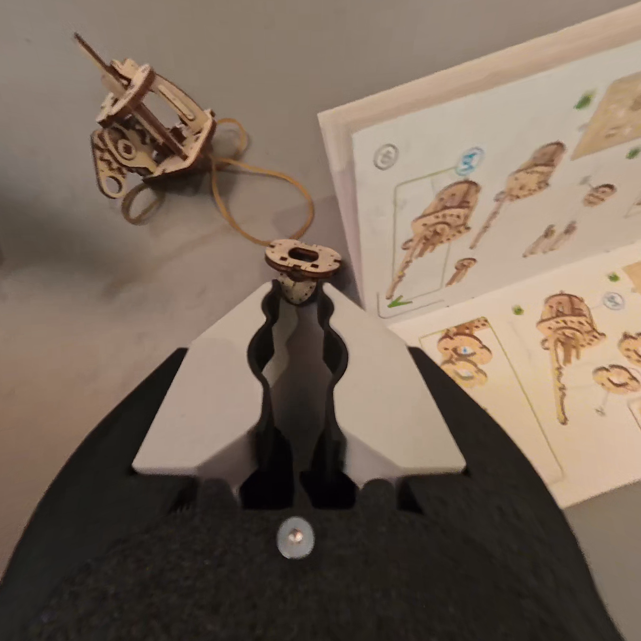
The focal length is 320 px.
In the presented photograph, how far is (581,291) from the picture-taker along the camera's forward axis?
14.9 cm

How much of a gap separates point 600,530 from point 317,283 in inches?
5.82

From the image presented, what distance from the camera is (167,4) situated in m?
0.201

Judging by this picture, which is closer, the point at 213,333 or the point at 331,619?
the point at 331,619

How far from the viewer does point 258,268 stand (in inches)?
6.25

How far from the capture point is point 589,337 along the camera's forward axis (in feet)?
0.474

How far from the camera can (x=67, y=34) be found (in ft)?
0.649

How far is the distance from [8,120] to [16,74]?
0.036 m

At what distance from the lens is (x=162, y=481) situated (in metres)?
0.060

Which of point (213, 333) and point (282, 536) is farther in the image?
point (213, 333)

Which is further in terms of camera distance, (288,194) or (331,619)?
(288,194)

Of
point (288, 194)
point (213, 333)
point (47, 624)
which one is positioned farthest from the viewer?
point (288, 194)

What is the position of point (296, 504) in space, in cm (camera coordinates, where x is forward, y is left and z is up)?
(13.4, 1.1, -7.7)

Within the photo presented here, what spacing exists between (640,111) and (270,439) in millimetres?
139

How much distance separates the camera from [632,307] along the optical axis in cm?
14.7

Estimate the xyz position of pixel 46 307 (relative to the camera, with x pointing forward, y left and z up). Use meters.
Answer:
(0.156, 0.143, 0.007)

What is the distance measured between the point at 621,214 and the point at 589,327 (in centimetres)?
4.6

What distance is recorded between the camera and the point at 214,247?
16.2 cm

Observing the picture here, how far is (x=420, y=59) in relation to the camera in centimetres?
18.5

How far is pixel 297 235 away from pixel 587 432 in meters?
0.151

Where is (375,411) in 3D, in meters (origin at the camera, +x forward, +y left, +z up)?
(0.076, -0.012, -0.021)

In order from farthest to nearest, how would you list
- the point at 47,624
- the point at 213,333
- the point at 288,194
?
the point at 288,194 > the point at 213,333 > the point at 47,624

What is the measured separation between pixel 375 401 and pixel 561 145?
93mm
